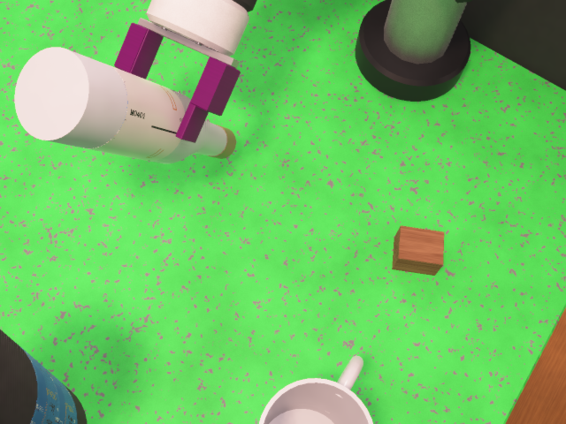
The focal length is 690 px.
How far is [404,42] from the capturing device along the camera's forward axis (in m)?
0.671

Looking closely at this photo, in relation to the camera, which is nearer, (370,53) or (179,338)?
(179,338)

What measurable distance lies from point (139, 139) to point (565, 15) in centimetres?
43.6

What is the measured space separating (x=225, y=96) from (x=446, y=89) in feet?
0.918

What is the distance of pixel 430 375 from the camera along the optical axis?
59.2cm

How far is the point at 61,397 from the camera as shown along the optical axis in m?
0.480

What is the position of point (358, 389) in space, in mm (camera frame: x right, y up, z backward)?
(64, -151, -583)

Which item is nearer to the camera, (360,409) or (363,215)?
(360,409)

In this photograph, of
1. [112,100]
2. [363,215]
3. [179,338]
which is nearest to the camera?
[112,100]

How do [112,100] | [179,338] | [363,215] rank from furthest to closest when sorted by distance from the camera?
[363,215], [179,338], [112,100]

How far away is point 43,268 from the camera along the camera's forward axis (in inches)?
24.07

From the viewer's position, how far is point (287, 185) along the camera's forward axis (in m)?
0.662

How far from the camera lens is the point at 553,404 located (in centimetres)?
124.8

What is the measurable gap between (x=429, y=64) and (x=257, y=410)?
1.232 feet

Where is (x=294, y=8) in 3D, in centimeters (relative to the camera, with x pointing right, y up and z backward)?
(1.2, 22.4, -75.6)

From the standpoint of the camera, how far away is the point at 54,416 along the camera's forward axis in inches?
17.90

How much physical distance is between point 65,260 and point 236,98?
0.765ft

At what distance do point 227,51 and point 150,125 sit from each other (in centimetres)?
8.6

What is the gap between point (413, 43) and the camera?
666 millimetres

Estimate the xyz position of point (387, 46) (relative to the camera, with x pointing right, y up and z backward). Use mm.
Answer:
(106, 168, -696)

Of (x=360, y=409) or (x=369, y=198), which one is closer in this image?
(x=360, y=409)

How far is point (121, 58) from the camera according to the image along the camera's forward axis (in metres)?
0.545

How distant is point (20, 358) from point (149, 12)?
0.875 ft
